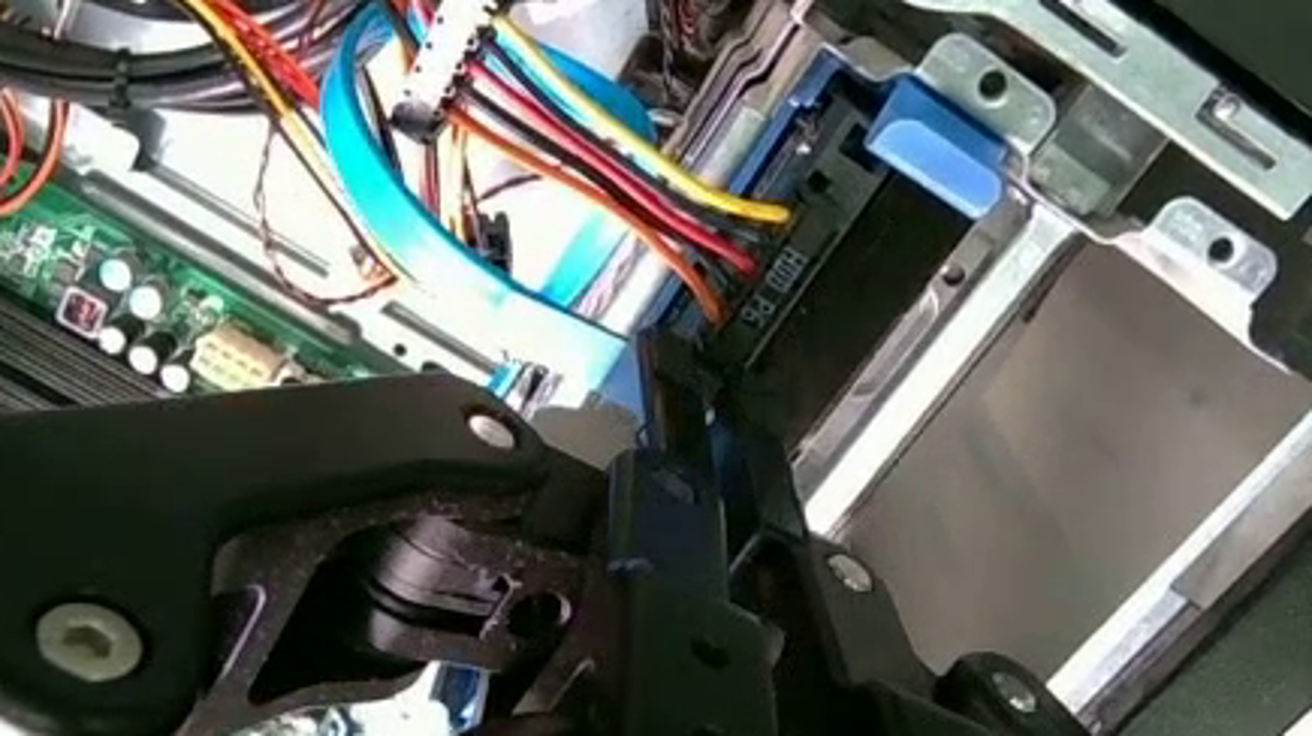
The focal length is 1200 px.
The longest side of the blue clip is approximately 0.7 inches.
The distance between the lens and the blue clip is 5.5 inches.
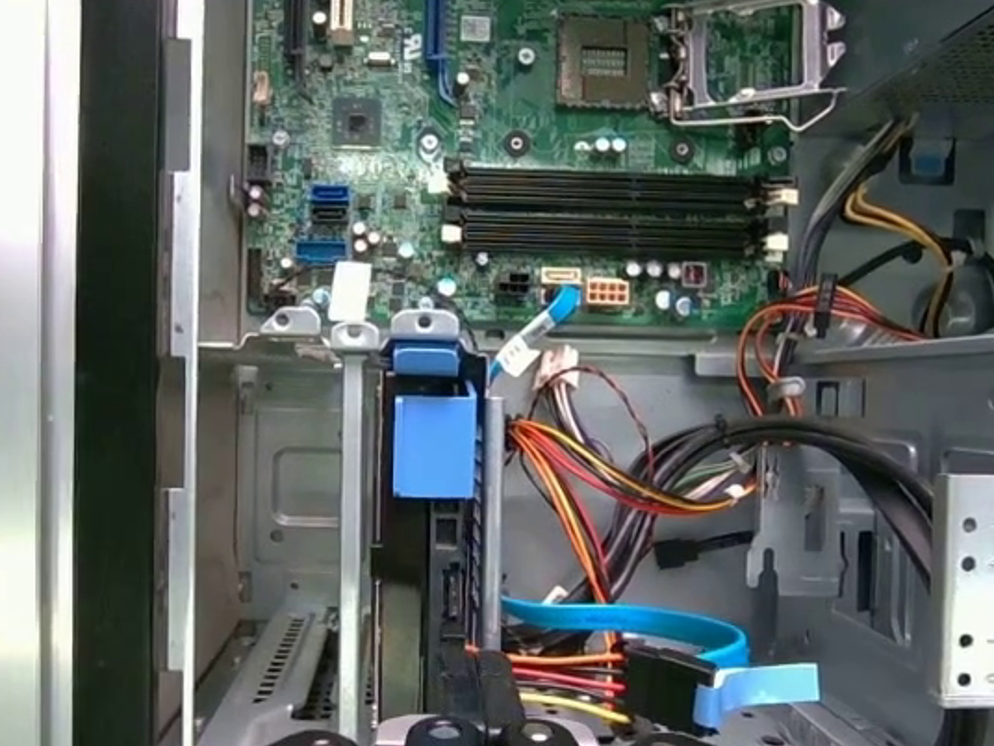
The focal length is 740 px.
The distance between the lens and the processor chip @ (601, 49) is 12.8 inches.
